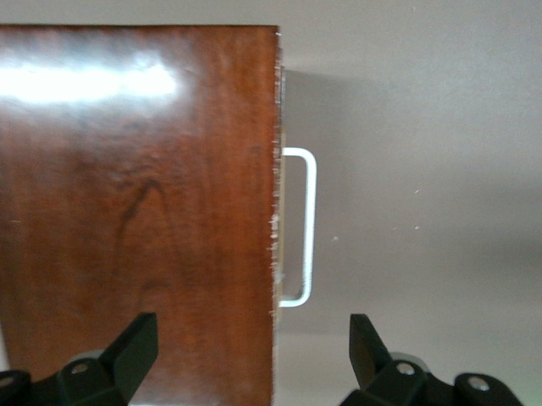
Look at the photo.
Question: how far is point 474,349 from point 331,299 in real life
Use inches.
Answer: 9.9 inches

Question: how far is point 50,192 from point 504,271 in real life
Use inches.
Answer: 23.3 inches

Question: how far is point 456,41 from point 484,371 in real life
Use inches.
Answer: 20.4 inches

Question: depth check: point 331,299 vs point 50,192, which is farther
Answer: Point 331,299

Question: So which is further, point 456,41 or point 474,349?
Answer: Point 474,349

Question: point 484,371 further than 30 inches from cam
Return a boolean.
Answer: False

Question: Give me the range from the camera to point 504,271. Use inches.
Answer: 19.5 inches

